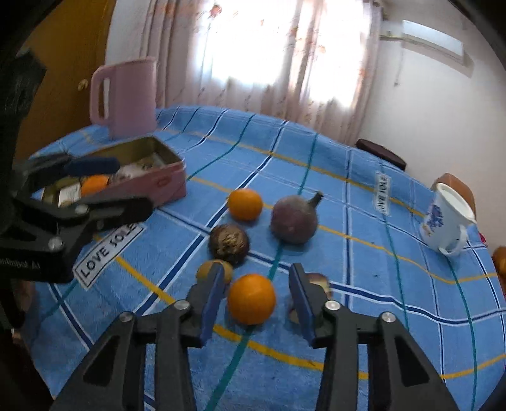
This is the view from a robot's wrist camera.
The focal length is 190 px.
**Question:** If we keep only the pixel columns to the left of the purple fruit at (294, 218)'s center, is the tall pink jug's center kept?
**Answer:** yes

**Question:** If the wrist camera were aimed at the purple fruit at (294, 218), which way should it pan to aim at the tall pink jug, left or right?
**Answer:** left

**Question:** Does a band rising from the image's bottom edge touch the purple fruit at (294, 218) before it touches the tall pink jug?
**Answer:** yes

**Question:** Turn the image a quarter turn anticlockwise: which of the purple fruit at (294, 218) or the tall pink jug is then nearer the right-hand edge?
**Answer:** the purple fruit

**Question:** Would `dist(the tall pink jug) > dist(the purple fruit at (294, 218))` evaluate to true, with dist measured from the camera?
**Answer:** yes

**Question:** Imagine walking toward the camera from a point far beyond both objects along its line of sight. Which would you reach first, the tall pink jug or the purple fruit at (294, 218)?
**Answer:** the tall pink jug

